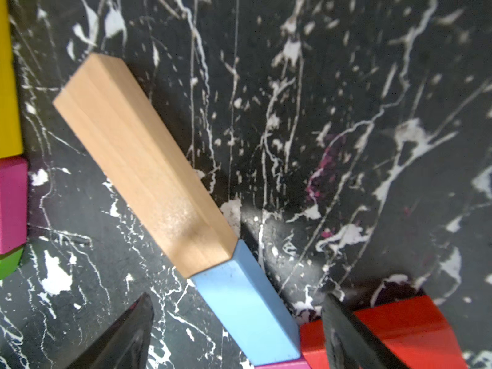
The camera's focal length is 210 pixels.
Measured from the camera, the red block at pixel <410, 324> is eighty-five millimetres away.
